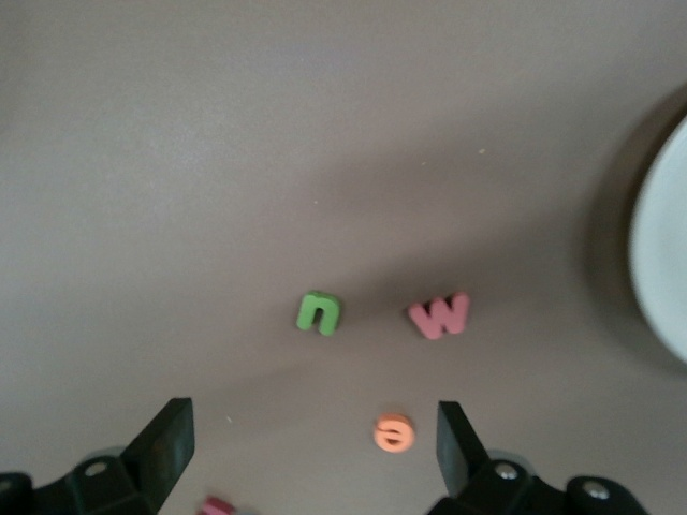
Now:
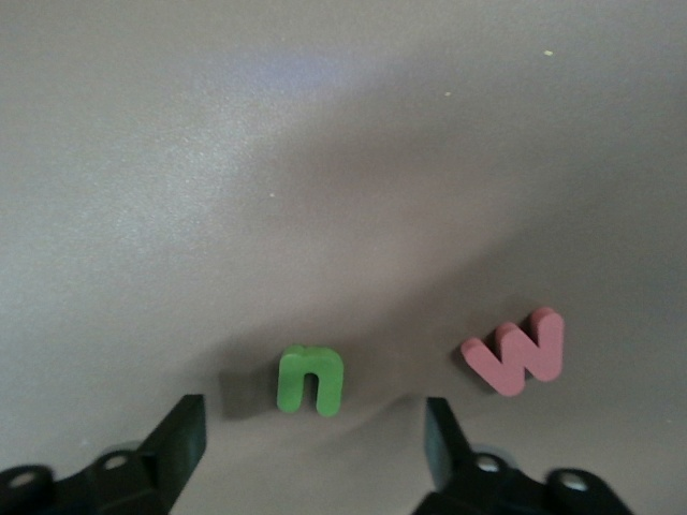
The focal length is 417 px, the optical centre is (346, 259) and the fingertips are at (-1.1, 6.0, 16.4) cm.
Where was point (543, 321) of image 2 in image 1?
[458, 299]
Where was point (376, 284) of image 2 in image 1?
[367, 263]
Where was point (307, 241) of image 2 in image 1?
[331, 231]
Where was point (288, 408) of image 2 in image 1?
[303, 326]
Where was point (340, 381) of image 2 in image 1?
[336, 316]
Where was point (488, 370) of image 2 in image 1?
[422, 322]
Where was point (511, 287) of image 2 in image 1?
[444, 277]
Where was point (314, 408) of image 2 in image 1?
[318, 329]
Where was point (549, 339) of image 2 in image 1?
[459, 310]
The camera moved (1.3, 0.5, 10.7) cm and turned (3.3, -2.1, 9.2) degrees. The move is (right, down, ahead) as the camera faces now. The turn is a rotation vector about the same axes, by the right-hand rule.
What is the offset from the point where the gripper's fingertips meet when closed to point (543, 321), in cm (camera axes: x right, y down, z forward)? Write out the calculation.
Same point in image 1: (458, 299)
Lens distortion: small
Corrected for the turn = (458, 299) rotated by (-3.3, 2.1, -9.2) degrees = (482, 304)
Parallax in x = 482 - 543 = -61 px
Pixels from centre = 482 - 346 = 136 px
Depth = (focal length * move right - pixels from centre * move ahead) / parallax = (417 * 1.3 - 136 * 10.7) / (-61) = (542.1 - 1455.2) / (-61) = -913.1 / (-61) = 15.0 cm
Right of the camera = (x - centre x) * depth / focal length = (543 - 346) * 15.0 / 417 = 7.1 cm
Down from the camera = (y - centre y) * depth / focal length = (321 - 259) * 15.0 / 417 = 2.2 cm
Offset = (right, down, depth) - fingertips = (7.1, 2.2, 15.0) - (-1.1, 6.0, 16.4) = (8.2, -3.8, -1.4) cm
Between the fingers? no
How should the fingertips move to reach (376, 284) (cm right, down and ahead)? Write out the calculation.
Same point in image 1: (367, 263)
Lens distortion: small
Corrected for the turn = (367, 263) rotated by (-3.3, 2.1, -9.2) degrees = (385, 282)
Parallax in x = 385 - 376 = 9 px, too small to triangulate
Estimated depth ≈ 15.0 cm
Right of the camera = (x - centre x) * depth / focal length = (376 - 346) * 15.0 / 417 = 1.1 cm
Down from the camera = (y - centre y) * depth / focal length = (284 - 259) * 15.0 / 417 = 0.9 cm
Offset = (right, down, depth) - fingertips = (1.1, 0.9, 15.0) - (-1.1, 6.0, 16.4) = (2.2, -5.1, -1.4) cm
Between the fingers? no
